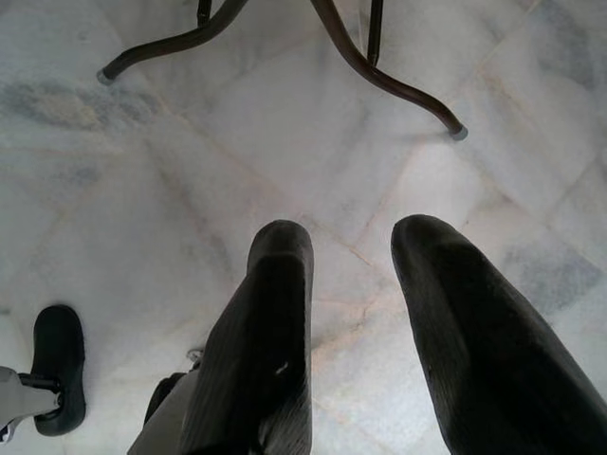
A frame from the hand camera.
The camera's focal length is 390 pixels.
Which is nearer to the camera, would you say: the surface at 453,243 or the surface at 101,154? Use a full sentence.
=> Between the surface at 453,243 and the surface at 101,154, the one that comes first in depth is the surface at 453,243.
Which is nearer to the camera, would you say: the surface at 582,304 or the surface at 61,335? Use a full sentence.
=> Between the surface at 582,304 and the surface at 61,335, the one that comes first in depth is the surface at 61,335.
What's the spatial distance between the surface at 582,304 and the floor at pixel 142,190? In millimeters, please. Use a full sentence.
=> The distance from the surface at 582,304 to the floor at pixel 142,190 is 782 mm.
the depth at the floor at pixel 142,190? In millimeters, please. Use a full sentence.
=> Along the camera's viewing axis, the floor at pixel 142,190 is 631 mm out.
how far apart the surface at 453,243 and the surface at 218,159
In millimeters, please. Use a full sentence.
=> The segment joining the surface at 453,243 and the surface at 218,159 has a length of 600 mm.
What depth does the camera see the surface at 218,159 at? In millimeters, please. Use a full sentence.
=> The distance from the camera to the surface at 218,159 is 643 mm.
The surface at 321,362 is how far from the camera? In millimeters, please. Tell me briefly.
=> The depth of the surface at 321,362 is 622 mm.
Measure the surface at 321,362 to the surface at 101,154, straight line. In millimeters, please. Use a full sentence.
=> Taking depth into account, the surface at 321,362 and the surface at 101,154 are 496 mm apart.
